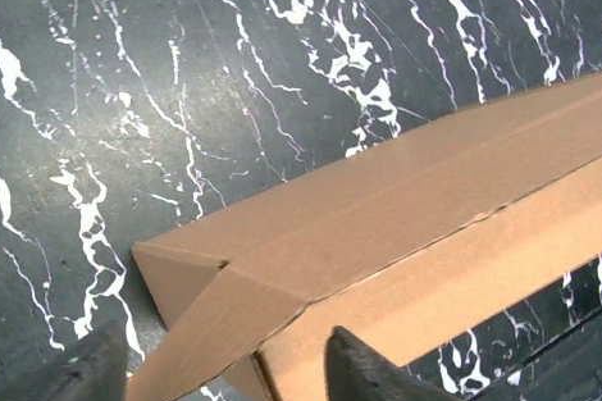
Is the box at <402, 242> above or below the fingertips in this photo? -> above
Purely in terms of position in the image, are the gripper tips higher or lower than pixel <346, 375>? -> higher
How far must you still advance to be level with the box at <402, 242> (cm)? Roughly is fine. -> 4 centimetres
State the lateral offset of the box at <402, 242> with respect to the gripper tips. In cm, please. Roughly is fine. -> 6 centimetres to the right
